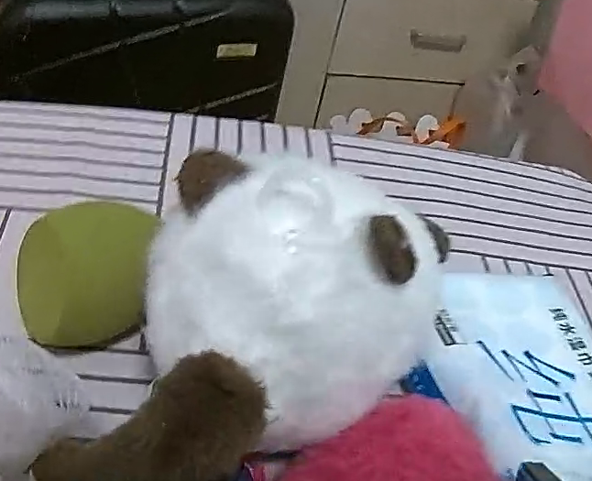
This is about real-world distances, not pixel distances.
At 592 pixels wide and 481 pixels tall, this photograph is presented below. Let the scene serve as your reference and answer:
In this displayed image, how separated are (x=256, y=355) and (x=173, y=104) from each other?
0.68 meters

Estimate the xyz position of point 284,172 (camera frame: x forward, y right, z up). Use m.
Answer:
(0.151, -0.003, 0.015)

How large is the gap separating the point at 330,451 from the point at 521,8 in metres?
1.08

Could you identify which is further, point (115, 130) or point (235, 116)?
point (235, 116)

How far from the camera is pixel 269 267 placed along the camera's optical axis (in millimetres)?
137

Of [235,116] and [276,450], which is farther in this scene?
[235,116]

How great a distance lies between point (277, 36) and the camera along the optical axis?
2.500 ft

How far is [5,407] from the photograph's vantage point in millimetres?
127

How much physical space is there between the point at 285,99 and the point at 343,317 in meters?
0.98

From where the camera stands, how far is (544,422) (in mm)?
178

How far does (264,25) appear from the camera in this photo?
74.7cm

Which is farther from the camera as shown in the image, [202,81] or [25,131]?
[202,81]

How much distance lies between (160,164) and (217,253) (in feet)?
0.43

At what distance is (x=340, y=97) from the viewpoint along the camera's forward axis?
3.648ft

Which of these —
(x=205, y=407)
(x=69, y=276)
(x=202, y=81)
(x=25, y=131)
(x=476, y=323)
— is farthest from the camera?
(x=202, y=81)

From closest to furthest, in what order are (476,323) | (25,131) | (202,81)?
(476,323)
(25,131)
(202,81)

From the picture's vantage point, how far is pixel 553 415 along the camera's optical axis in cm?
18.2

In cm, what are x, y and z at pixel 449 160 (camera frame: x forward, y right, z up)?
(30.9, 7.0, 3.8)

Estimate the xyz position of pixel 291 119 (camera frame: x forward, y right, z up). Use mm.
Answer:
(1111, -9, 198)

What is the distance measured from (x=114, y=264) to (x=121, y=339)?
3.0 centimetres

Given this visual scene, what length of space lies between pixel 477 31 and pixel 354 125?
26.2 centimetres

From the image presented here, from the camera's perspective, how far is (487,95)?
1088 millimetres

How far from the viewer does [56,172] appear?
24.8 centimetres
